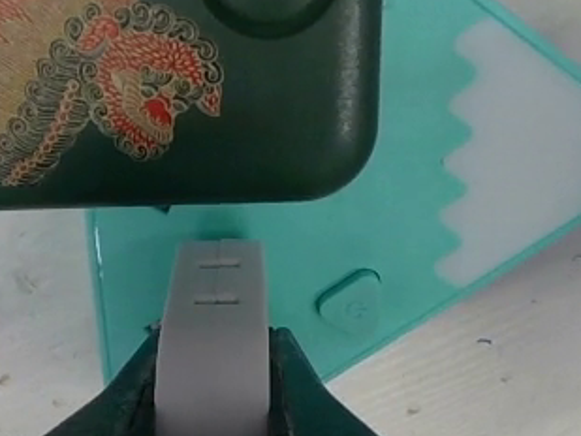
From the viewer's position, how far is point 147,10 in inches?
3.21

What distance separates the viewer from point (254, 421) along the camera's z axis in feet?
0.320

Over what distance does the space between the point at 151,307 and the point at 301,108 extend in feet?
0.270

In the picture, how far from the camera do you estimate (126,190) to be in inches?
3.58

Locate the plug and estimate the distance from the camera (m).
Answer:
(213, 378), 0.100 m

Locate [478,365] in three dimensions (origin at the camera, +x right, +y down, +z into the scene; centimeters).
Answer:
(5.9, 4.7, 23.3)

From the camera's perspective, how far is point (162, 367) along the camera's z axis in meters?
0.101

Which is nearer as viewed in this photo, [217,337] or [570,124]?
[217,337]

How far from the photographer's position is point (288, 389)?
0.344 ft

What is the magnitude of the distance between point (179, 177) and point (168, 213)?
5.9 centimetres

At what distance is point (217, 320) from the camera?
11.0 cm

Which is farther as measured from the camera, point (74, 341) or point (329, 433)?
point (74, 341)

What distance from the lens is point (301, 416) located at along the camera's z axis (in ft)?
0.314

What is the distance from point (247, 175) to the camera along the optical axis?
0.300 ft

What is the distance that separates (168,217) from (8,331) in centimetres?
6.7

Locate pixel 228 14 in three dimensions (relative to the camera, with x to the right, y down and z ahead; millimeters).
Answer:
(-7, -23, 82)

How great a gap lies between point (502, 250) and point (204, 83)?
9.5 cm

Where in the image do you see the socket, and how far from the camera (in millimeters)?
(395, 247), 156 millimeters

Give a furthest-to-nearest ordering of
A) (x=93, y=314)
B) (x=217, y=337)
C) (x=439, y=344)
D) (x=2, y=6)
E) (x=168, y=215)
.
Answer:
(x=439, y=344) → (x=93, y=314) → (x=168, y=215) → (x=217, y=337) → (x=2, y=6)
